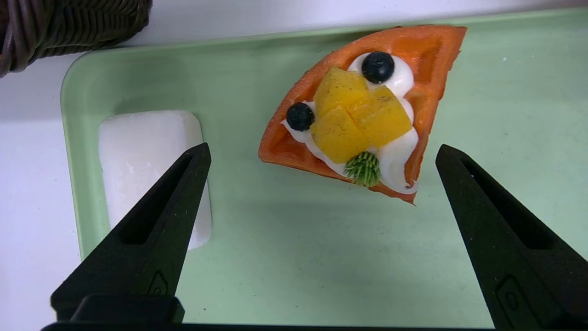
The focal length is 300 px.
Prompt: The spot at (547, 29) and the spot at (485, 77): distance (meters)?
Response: 0.035

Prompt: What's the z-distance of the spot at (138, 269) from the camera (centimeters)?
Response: 7.0

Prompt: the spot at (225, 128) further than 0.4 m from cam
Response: no

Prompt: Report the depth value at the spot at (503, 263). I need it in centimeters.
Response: 8.2

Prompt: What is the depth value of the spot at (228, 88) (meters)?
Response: 0.201

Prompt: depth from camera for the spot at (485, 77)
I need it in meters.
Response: 0.170

